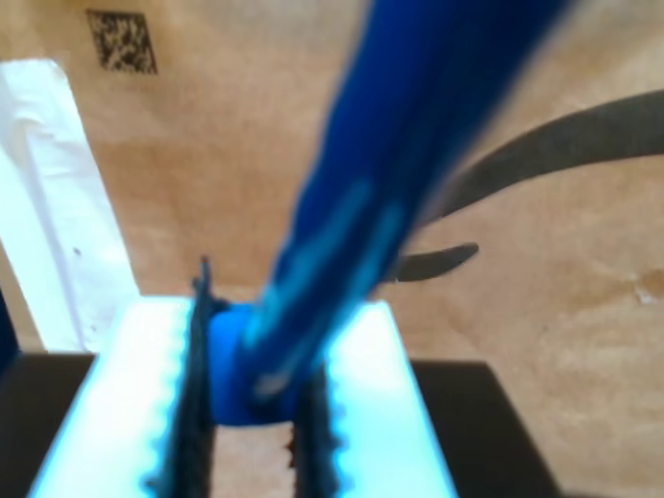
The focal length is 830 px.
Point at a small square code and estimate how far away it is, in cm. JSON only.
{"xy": [123, 38], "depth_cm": 25.7}
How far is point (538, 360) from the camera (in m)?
0.316
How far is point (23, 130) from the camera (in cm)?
28.4
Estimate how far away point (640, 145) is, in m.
0.258
